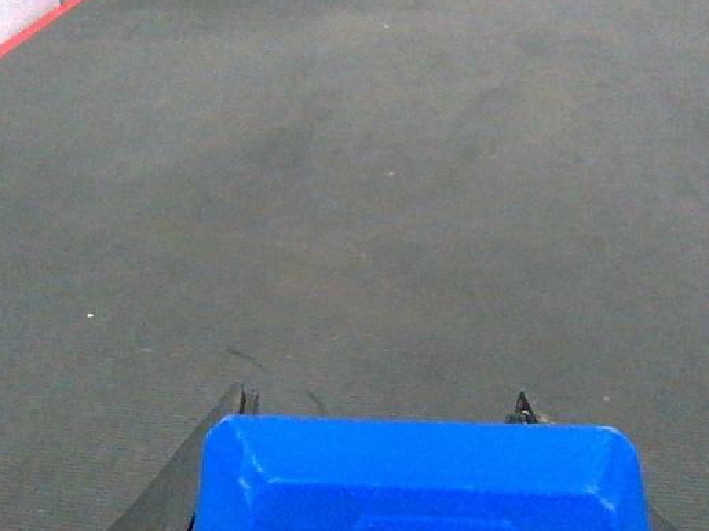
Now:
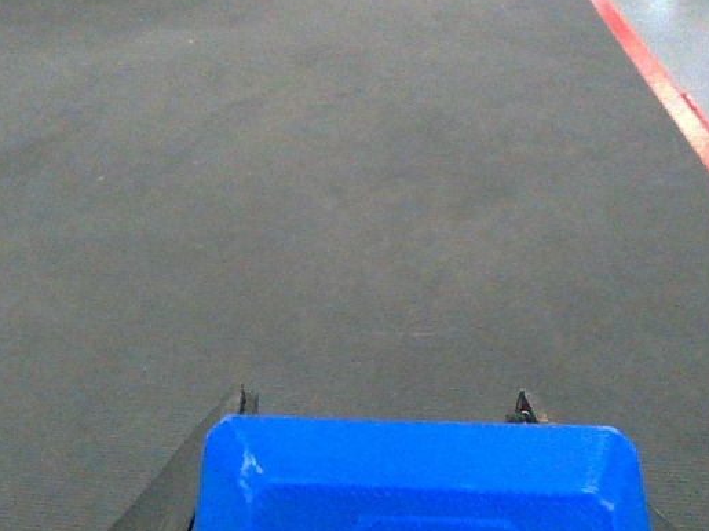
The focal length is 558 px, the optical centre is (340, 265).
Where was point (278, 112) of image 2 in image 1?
[546, 102]
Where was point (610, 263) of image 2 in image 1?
out of view
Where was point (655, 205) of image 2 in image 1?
out of view
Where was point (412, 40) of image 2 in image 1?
[639, 26]
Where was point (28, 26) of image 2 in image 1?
[184, 10]
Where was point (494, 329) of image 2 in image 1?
out of view
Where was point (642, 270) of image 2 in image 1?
out of view
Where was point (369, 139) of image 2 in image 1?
[678, 134]
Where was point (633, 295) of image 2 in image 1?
out of view
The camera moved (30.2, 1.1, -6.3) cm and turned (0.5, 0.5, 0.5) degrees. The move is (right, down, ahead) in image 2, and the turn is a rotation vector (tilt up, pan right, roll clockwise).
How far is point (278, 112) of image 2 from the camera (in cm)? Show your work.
Match in image 1: (546, 102)
Lens distortion: small
Without the rotation = (546, 102) rotated by (-0.5, -0.5, -0.5) degrees = (539, 106)
Disparity in x = 539 - 278 = 261 px
Pixels from centre = 539 - 340 = 199 px
Depth = (focal length * move right - pixels from centre * move ahead) / disparity = (558 * 30.2 - 199 * (-6.3)) / 261 = (16851.6 - (-1253.7)) / 261 = 18105.3 / 261 = 69.4 cm
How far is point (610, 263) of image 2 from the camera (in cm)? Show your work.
Match in image 1: out of view, so can't triangulate
Estimated depth ≈ 44.0 cm
